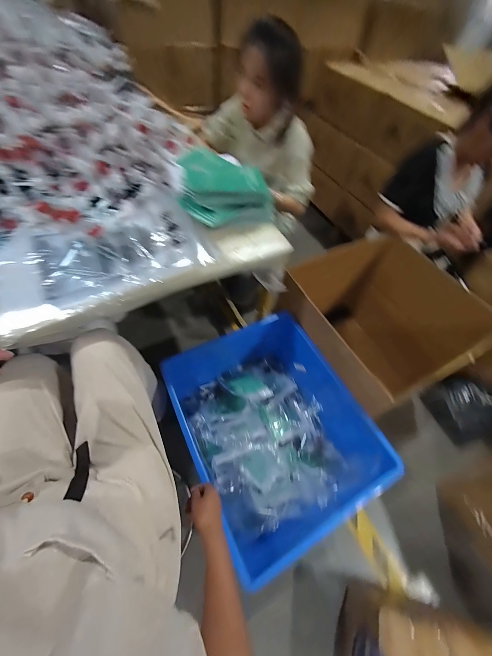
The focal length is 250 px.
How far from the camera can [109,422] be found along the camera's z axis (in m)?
0.46

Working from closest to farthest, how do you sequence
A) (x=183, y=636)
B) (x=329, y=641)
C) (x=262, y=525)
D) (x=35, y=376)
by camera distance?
(x=183, y=636) → (x=35, y=376) → (x=262, y=525) → (x=329, y=641)

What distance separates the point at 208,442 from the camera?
86.2cm

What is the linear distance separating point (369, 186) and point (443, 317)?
101.8 centimetres

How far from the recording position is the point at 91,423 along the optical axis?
1.603ft

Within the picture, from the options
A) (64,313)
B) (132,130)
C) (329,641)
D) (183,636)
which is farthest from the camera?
(329,641)

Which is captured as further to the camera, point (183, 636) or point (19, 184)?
point (19, 184)

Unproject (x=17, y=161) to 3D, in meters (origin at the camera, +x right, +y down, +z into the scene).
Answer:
(-0.503, -0.367, 0.548)

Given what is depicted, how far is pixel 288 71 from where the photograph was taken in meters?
0.81

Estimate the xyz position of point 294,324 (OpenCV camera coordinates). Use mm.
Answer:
(184, -12, 952)

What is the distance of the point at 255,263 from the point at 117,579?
557mm

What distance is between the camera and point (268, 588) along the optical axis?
0.81m

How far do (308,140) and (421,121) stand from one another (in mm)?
705

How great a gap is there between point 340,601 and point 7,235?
138.5cm

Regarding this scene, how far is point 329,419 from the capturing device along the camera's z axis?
3.072 feet

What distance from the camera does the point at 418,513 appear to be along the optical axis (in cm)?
92.8

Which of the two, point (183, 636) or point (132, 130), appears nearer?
point (183, 636)

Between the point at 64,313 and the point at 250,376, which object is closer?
the point at 64,313

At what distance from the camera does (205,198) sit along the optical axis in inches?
21.80

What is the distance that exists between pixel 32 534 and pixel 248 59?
119.2 centimetres

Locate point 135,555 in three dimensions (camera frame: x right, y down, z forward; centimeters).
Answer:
(-10.3, 21.2, 23.1)

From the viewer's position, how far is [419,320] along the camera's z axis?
0.99m

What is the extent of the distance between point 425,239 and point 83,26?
144.1 cm
